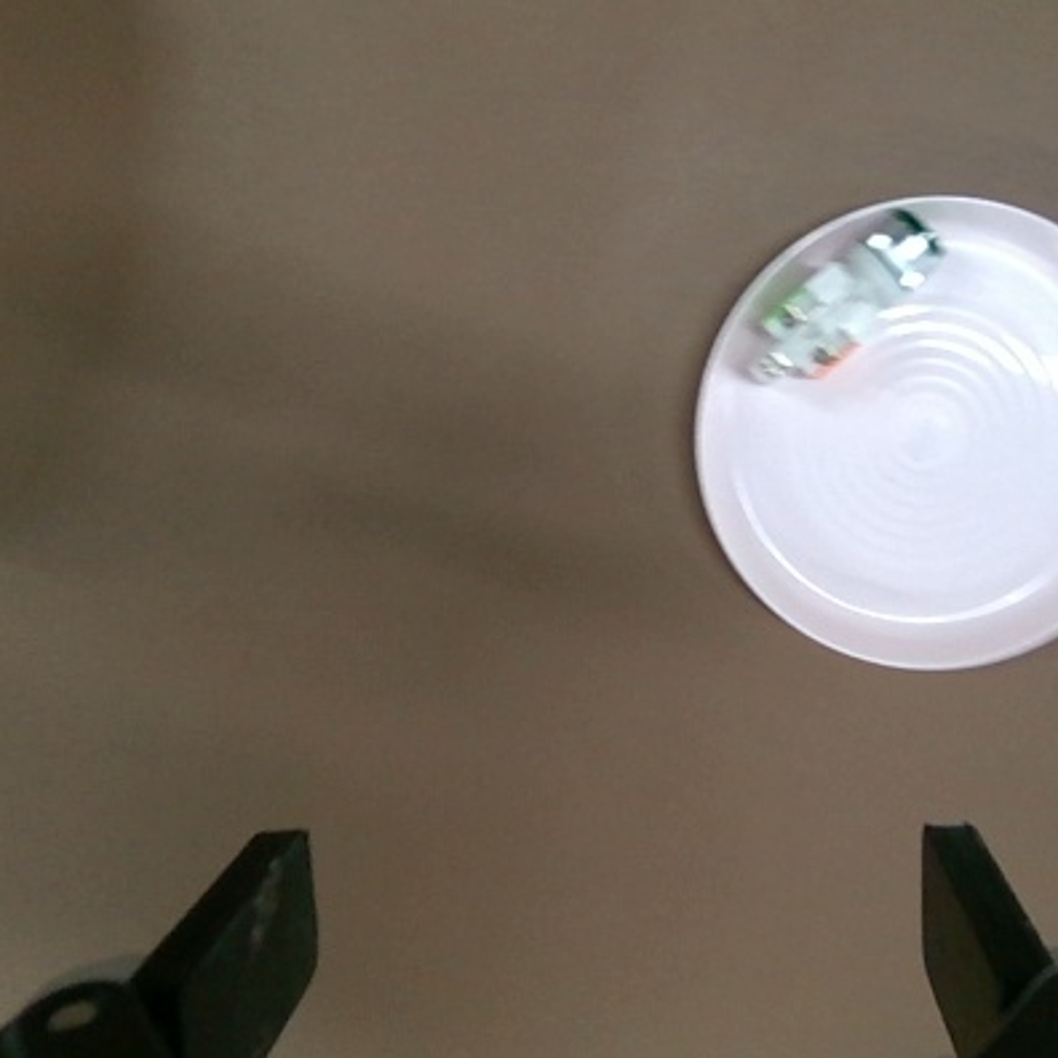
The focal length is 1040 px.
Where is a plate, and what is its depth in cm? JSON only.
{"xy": [936, 503], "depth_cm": 41.6}
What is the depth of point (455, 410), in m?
0.421
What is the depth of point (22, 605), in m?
0.437
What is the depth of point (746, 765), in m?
0.437
